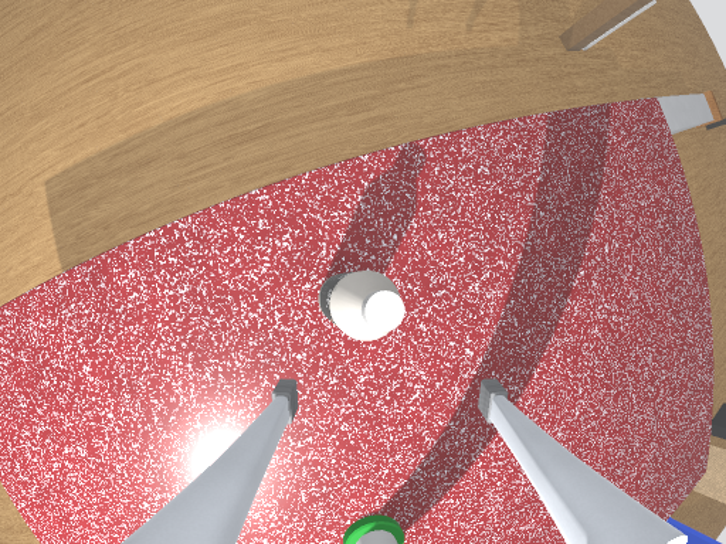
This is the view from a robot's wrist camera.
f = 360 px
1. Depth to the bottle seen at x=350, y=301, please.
29.1cm
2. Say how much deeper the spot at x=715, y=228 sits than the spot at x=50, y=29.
78.0cm
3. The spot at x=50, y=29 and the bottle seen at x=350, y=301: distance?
169.6cm
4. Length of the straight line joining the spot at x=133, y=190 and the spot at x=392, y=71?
93.6cm
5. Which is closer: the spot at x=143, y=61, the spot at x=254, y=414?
The spot at x=254, y=414
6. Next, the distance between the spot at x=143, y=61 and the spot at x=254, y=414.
121.1cm
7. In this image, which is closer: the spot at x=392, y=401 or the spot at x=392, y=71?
The spot at x=392, y=401
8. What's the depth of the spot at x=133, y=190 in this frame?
94.3cm
